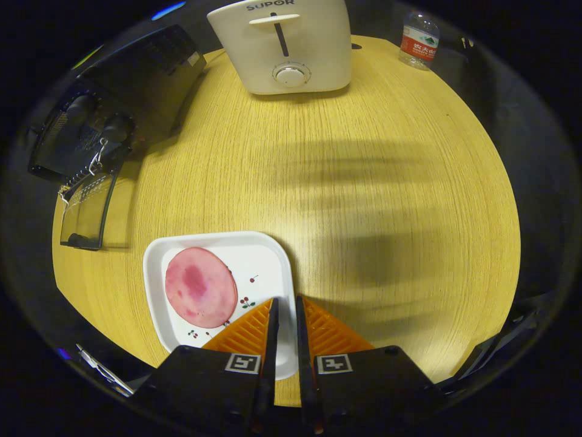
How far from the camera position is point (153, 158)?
7.95 inches

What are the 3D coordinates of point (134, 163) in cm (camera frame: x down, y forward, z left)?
(-9.6, 20.9, 23.6)

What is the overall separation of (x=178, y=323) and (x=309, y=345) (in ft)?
0.487

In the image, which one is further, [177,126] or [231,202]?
[177,126]

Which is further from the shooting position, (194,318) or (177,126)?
(177,126)

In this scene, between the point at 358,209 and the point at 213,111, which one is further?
the point at 213,111

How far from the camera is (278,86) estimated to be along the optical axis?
161 millimetres

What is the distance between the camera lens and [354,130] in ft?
0.512

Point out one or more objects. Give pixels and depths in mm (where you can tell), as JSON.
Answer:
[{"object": "round wooden table", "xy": [361, 182], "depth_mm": 146}, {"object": "white square plate", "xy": [264, 255], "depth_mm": 147}, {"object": "black toaster oven", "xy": [142, 90]}, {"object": "clear water bottle", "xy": [419, 39]}, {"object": "food", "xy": [201, 287], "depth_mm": 147}, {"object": "white toaster", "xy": [285, 45]}]

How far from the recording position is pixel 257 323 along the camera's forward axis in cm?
10.3

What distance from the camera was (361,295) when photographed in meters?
0.127

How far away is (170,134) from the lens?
209 millimetres

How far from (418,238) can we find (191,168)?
221mm

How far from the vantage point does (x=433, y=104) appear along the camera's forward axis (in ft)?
0.491

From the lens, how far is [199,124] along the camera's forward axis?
0.197 meters

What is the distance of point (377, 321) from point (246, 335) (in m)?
0.099

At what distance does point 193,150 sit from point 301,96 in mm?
140

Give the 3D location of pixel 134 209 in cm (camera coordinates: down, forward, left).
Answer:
(-1.4, 18.4, 19.5)
